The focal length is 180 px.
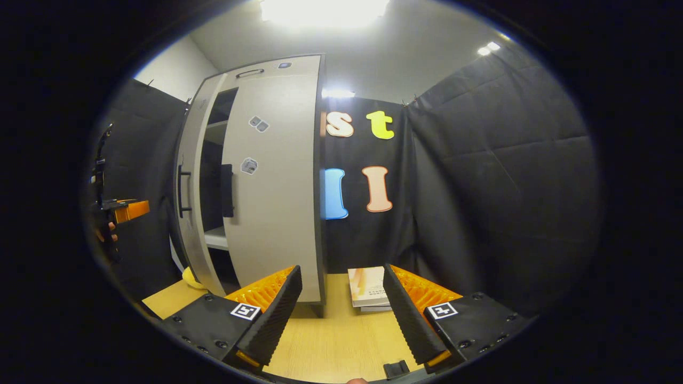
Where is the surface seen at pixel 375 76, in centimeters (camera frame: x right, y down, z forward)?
(35.5, -137.4, 128.1)

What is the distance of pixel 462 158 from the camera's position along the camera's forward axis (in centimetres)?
67.6

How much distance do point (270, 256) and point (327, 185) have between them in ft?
1.781

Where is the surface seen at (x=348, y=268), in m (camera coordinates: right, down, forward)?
(0.049, 0.515, 0.961)

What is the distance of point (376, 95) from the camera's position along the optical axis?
125.7 centimetres

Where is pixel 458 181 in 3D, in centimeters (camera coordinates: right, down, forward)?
(60.5, -8.4, 71.5)

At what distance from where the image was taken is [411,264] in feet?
3.295

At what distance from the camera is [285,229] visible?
41.6cm

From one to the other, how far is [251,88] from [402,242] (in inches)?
48.11

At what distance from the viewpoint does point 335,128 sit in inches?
39.92

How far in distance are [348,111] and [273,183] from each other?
954mm

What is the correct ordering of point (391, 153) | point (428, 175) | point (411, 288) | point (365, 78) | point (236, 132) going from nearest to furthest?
1. point (411, 288)
2. point (236, 132)
3. point (428, 175)
4. point (391, 153)
5. point (365, 78)

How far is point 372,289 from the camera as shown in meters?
0.559

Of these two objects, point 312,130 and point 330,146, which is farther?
point 330,146

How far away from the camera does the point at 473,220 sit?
60.9 centimetres

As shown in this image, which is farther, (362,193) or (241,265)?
(362,193)

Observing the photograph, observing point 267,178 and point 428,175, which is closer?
point 267,178

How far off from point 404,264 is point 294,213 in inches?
37.90

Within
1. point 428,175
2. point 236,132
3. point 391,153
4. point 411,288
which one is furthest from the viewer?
point 391,153

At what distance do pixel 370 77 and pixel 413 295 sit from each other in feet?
6.091

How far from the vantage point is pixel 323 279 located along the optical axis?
17.38 inches

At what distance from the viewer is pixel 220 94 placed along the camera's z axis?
0.413 meters

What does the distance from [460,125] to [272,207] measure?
962 millimetres
